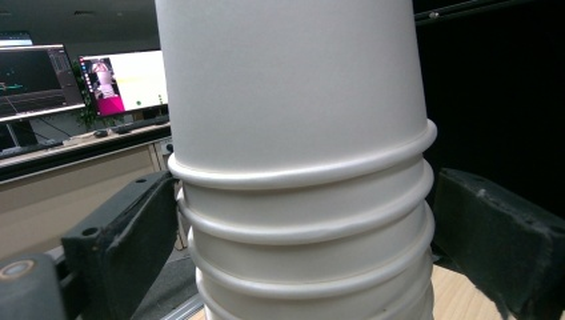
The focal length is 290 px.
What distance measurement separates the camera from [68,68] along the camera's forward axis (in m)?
1.440

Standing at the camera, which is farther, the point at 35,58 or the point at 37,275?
the point at 35,58

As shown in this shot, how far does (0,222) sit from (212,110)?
1.405 metres

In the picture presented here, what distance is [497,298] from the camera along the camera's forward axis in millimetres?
70

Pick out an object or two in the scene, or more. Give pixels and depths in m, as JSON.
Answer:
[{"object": "desk", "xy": [88, 148], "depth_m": 0.877}]

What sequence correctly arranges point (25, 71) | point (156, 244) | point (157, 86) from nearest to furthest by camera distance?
point (156, 244) → point (25, 71) → point (157, 86)

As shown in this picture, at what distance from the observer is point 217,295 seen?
0.076 metres

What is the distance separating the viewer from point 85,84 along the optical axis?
1471mm

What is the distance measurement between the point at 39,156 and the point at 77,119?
0.916 metres

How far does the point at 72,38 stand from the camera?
370.6cm

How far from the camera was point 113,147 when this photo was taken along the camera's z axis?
0.935 m

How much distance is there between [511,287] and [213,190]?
7.2cm

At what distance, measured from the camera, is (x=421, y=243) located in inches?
2.86

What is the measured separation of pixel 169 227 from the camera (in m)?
0.089

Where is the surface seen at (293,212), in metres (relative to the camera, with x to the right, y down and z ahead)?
(0.002, 0.011, 0.062)

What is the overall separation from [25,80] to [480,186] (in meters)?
1.786

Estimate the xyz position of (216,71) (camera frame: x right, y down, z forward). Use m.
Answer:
(-0.014, -0.018, 0.059)

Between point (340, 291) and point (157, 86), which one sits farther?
point (157, 86)
